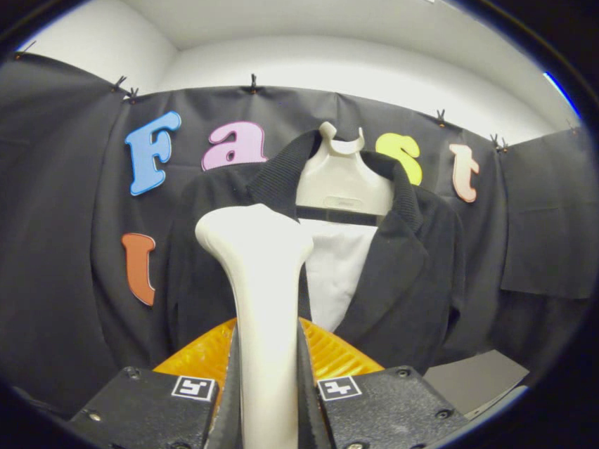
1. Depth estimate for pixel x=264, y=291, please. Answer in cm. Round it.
12 cm
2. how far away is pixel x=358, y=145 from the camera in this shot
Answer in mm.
295 mm
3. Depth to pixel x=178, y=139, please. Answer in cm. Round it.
70 cm
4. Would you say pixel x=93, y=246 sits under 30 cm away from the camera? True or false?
false
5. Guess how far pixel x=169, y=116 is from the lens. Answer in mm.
688 mm
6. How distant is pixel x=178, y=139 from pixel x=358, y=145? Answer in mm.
694 mm
